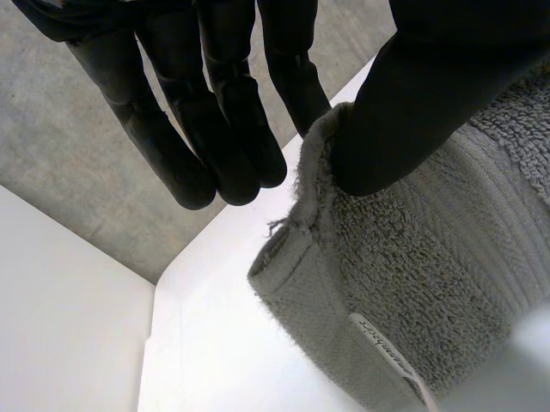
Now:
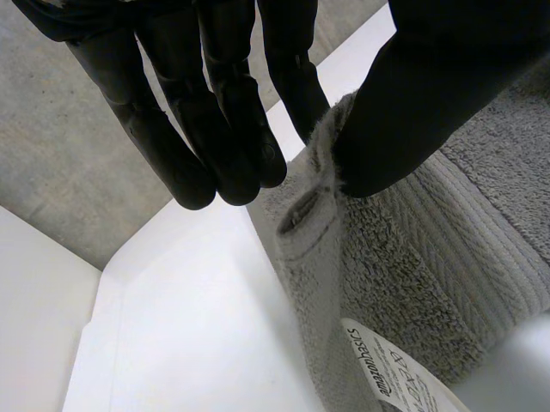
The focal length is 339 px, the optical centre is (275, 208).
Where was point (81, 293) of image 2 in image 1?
[139, 308]
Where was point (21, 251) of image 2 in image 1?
[86, 270]
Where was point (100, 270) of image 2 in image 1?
[154, 285]
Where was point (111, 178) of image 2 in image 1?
[161, 197]
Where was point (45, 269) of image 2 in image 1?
[108, 285]
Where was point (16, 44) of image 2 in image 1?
[78, 81]
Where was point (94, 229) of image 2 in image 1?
[147, 246]
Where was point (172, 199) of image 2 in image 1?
[217, 214]
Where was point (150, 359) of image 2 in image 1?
[217, 373]
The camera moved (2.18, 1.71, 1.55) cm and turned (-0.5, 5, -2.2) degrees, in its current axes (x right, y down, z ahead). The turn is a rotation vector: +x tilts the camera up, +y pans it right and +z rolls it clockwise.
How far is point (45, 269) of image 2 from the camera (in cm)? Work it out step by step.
In image 1: (108, 285)
Lens distortion: small
Corrected for the turn = (108, 285) rotated by (0.5, -5, 2.2) degrees = (67, 278)
Parallax in x = 67 - 45 = 22 px
Pixels from centre = 67 - 275 = -208 px
Depth = (focal length * move right - pixels from centre * move ahead) / parallax = (339 * 2.18 - (-208) * 1.55) / 22 = (739.02 - (-322.4)) / 22 = 1061.42 / 22 = 48.2 cm
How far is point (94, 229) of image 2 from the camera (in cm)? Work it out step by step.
In image 1: (147, 246)
Lens distortion: small
Corrected for the turn = (147, 246) rotated by (0.5, -5, 2.2) degrees = (111, 239)
Parallax in x = 111 - 94 = 17 px
Pixels from centre = 111 - 275 = -164 px
Depth = (focal length * move right - pixels from centre * move ahead) / parallax = (339 * 2.18 - (-164) * 1.55) / 17 = (739.02 - (-254.2)) / 17 = 993.22 / 17 = 58.4 cm
